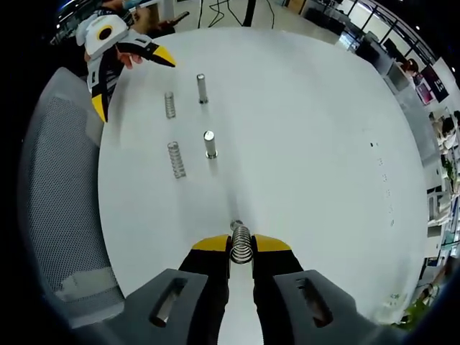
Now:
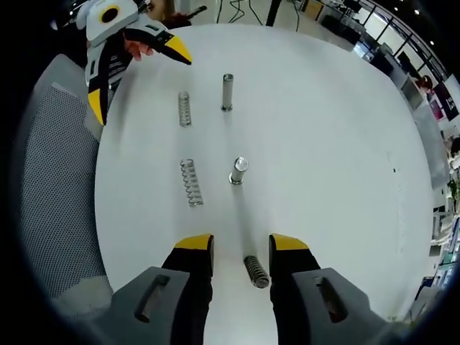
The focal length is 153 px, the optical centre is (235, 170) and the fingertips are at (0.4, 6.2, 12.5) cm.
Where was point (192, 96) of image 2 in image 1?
[176, 94]
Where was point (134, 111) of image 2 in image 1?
[129, 110]
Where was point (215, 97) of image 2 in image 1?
[195, 93]
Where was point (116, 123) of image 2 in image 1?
[115, 122]
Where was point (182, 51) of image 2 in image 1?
[167, 57]
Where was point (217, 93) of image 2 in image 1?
[196, 89]
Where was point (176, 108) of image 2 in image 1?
[163, 105]
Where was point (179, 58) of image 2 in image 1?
[165, 63]
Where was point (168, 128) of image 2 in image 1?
[157, 121]
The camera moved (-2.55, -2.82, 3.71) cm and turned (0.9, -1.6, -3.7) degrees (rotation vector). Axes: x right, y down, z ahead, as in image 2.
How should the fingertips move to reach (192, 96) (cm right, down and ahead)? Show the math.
Same point in image 1: (176, 94)
Lens distortion: too large to triangulate
Estimated depth ≈ 20.3 cm
Right of the camera ≈ -6.4 cm
Down from the camera ≈ -11.0 cm
From the fingertips = (right, down, depth) - fingertips = (-6.4, -11.0, 20.3) - (0.4, 6.2, 12.5) = (-6.8, -17.2, 7.8) cm
Between the fingers? no
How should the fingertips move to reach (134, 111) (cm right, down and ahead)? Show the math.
Same point in image 1: (129, 110)
Lens distortion: too large to triangulate
Estimated depth ≈ 19.1 cm
Right of the camera ≈ -16.2 cm
Down from the camera ≈ -9.4 cm
From the fingertips = (right, down, depth) - fingertips = (-16.2, -9.4, 19.1) - (0.4, 6.2, 12.5) = (-16.6, -15.6, 6.6) cm
Between the fingers? no
